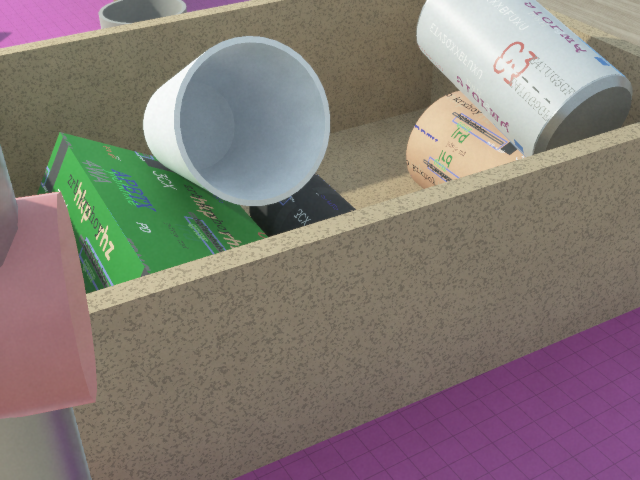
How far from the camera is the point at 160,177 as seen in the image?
1.585 ft

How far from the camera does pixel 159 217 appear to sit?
0.426 metres

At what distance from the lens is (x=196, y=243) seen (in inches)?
16.41

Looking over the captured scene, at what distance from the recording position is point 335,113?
68.4 centimetres

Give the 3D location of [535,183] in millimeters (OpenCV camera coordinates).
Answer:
(102, -27, 401)

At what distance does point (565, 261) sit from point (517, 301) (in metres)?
0.033

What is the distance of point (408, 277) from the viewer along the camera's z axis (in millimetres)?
391

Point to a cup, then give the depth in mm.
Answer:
(242, 121), 505 mm

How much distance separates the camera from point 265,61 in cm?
44.0

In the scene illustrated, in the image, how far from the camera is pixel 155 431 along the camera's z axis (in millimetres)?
362

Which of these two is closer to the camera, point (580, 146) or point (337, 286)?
point (337, 286)

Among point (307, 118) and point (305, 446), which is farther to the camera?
point (307, 118)

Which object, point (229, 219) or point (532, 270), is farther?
point (229, 219)

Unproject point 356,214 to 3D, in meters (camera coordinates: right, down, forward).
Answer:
(0.016, -0.011, 0.369)

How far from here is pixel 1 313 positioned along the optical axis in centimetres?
19.7

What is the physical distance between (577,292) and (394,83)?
29.4 cm

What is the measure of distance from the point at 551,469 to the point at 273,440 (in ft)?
0.436

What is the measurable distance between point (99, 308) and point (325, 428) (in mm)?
146
